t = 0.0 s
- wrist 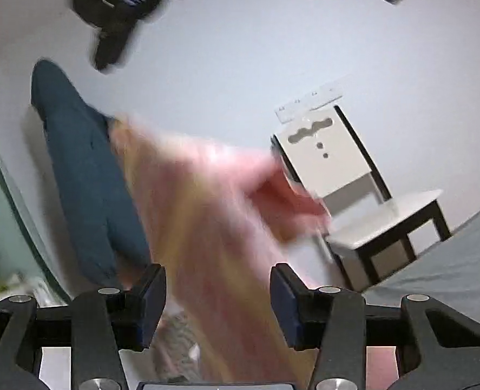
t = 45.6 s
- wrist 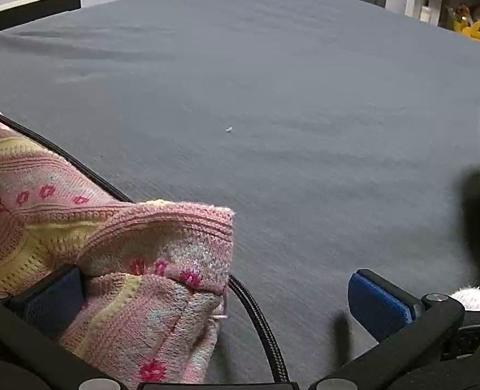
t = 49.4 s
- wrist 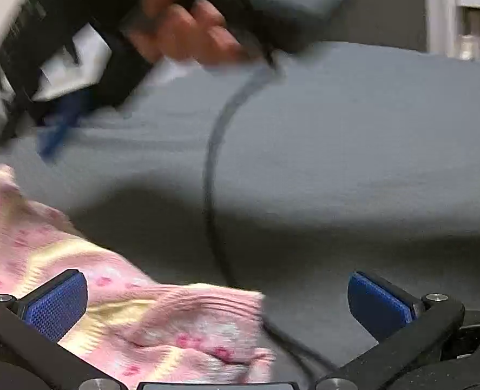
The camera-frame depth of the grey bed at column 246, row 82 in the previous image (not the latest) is 0.35 m.
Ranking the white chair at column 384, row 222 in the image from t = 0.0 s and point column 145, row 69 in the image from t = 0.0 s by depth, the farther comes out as point column 145, row 69 in the image from t = 0.0 s.
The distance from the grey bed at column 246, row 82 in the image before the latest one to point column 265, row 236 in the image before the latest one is 0.20 m.
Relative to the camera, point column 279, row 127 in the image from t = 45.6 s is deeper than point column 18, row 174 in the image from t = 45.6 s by 0.13 m.
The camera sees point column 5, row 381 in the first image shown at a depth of 0.06 m.
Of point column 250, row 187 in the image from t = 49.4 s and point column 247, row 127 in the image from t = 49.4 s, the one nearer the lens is point column 250, row 187 in the image from t = 49.4 s.
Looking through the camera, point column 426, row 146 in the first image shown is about 1.87 m away.
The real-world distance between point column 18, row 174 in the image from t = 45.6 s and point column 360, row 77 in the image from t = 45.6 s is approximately 0.34 m.
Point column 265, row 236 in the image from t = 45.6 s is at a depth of 0.20 m.
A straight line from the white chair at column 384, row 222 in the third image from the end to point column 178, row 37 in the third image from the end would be 1.25 m long.
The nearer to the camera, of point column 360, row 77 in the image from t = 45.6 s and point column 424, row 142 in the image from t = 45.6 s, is point column 424, row 142 in the image from t = 45.6 s.
